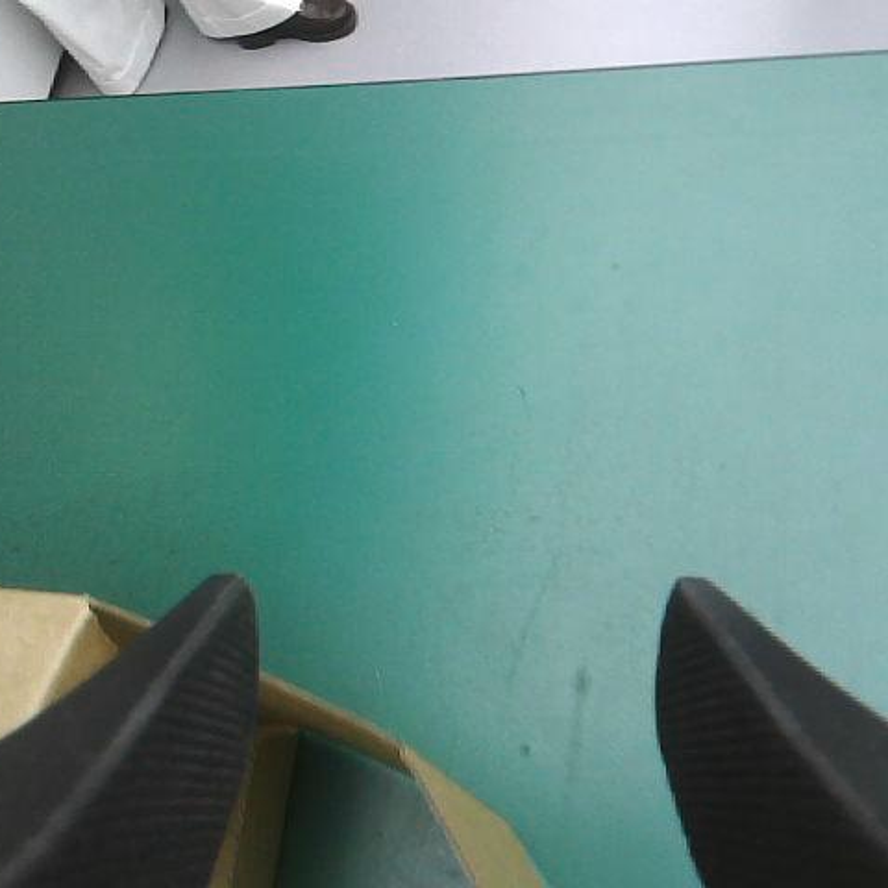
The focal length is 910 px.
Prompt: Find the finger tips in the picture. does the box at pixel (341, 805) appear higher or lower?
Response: lower

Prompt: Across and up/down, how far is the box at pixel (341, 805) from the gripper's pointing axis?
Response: 0.048 metres left, 0.240 metres down

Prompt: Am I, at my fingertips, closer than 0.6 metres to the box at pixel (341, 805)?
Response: yes

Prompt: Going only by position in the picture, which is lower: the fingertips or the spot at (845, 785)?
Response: the spot at (845, 785)

